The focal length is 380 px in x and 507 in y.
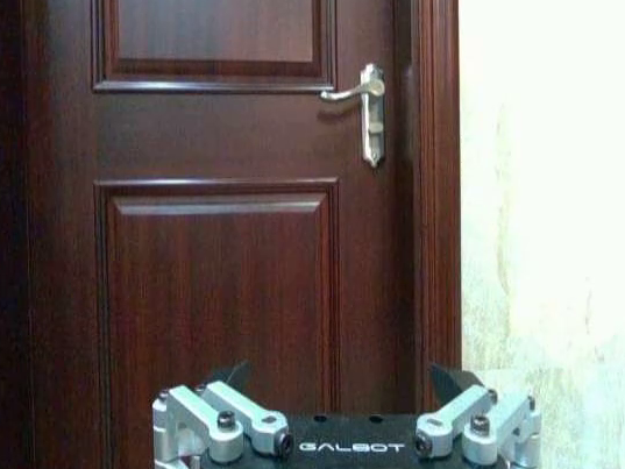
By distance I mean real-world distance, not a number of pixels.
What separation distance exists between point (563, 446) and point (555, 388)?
84 millimetres

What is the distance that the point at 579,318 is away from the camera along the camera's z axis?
2.252ft

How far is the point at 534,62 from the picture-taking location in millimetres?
691

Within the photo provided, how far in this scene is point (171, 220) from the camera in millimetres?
742

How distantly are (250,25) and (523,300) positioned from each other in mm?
650

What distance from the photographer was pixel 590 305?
27.11 inches

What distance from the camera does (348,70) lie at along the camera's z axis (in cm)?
76.6

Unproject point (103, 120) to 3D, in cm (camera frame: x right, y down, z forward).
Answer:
(-40.2, -16.3, 73.4)

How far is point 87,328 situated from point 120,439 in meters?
0.174

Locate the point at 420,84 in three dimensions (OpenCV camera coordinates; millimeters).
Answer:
(188, -195, 659)

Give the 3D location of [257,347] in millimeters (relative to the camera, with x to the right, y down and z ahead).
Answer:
(-109, 170, 754)

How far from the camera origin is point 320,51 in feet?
2.503

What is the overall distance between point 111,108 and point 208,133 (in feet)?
0.615

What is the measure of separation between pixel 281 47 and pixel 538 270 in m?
0.584

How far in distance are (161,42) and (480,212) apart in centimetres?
64.9

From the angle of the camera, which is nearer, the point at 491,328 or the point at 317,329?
the point at 491,328

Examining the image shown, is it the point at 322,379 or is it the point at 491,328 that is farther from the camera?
the point at 322,379

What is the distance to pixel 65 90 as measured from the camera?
72.9 cm

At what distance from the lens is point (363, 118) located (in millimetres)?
752

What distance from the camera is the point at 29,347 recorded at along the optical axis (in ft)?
2.342
